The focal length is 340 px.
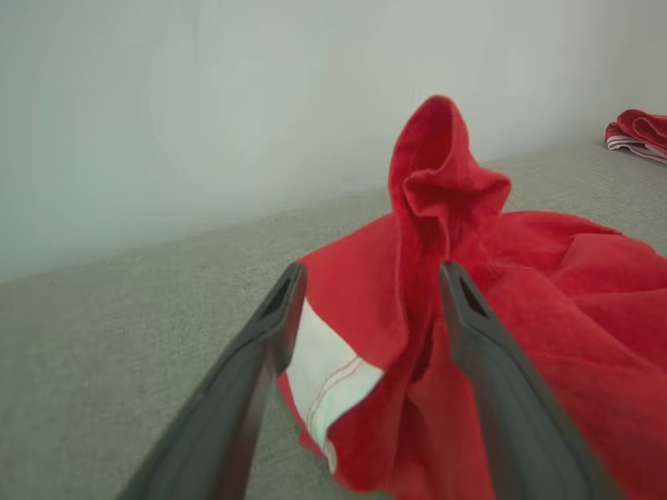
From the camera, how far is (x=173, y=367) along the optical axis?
163 mm

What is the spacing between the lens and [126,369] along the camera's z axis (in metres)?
0.165

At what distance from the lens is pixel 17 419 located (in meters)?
0.149

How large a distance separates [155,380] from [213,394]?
11.6 cm

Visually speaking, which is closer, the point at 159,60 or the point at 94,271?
the point at 94,271

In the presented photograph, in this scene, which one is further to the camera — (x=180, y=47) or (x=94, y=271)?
(x=180, y=47)

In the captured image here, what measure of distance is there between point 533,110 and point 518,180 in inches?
11.27

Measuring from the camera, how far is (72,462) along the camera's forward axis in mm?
133

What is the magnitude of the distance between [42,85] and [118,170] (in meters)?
0.089

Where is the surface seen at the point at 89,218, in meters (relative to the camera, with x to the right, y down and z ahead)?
(-0.257, -0.033, 0.374)

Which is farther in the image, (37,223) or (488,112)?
(488,112)

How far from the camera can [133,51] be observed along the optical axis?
0.308m

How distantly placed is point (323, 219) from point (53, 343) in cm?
17.9

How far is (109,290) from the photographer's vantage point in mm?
214

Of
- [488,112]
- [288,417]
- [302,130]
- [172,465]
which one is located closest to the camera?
[172,465]

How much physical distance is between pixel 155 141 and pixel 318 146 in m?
0.172

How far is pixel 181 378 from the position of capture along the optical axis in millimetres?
158

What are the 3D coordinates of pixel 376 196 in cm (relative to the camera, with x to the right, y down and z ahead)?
(3.9, -4.7, 29.1)

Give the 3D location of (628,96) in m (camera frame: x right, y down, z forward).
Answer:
(0.514, -0.272, 0.520)

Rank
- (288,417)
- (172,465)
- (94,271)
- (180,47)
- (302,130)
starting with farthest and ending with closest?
(302,130) → (180,47) → (94,271) → (288,417) → (172,465)

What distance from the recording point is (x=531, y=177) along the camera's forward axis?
0.959 feet

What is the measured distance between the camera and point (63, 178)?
345mm

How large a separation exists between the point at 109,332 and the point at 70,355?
0.063 feet
